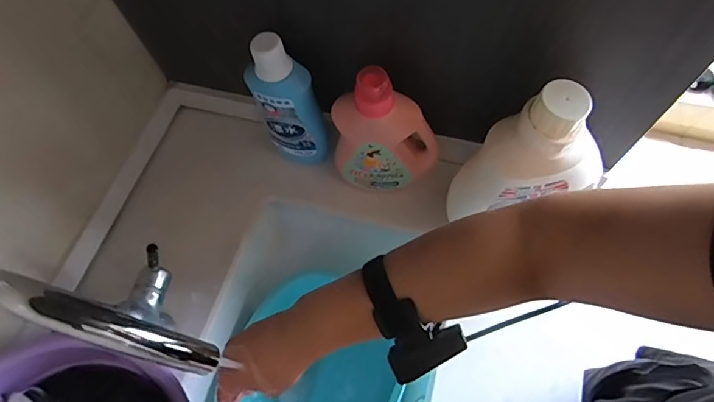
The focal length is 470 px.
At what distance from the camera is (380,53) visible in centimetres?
55.6

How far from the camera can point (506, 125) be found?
1.610ft

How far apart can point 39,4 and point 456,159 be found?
0.582 m

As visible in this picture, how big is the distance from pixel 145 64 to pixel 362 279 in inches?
20.98

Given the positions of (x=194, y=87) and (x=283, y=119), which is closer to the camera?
(x=283, y=119)

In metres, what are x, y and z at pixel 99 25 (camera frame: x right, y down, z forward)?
(-0.344, -0.235, 0.613)

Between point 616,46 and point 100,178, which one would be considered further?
point 100,178

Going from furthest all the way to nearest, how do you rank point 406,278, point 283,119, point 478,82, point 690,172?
point 690,172
point 283,119
point 478,82
point 406,278

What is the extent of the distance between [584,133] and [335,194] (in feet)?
1.171

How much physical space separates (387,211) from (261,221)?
0.198 metres

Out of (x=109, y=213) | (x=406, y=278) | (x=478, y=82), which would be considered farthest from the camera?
(x=109, y=213)

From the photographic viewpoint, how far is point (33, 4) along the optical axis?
526 mm

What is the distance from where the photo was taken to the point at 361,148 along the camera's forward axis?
612mm

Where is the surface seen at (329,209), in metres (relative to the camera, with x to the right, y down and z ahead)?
(-0.041, 0.012, 0.715)

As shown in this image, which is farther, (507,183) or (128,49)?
(128,49)

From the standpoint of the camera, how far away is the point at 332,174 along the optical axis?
2.364 feet

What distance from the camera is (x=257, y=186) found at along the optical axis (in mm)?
729

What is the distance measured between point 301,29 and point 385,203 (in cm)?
27.8

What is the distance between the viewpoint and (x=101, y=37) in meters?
0.623

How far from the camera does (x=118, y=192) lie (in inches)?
28.11

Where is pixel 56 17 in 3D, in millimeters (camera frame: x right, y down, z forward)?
(-366, -223, 558)

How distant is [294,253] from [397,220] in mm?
178

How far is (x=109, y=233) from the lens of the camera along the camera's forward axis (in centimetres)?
70.8
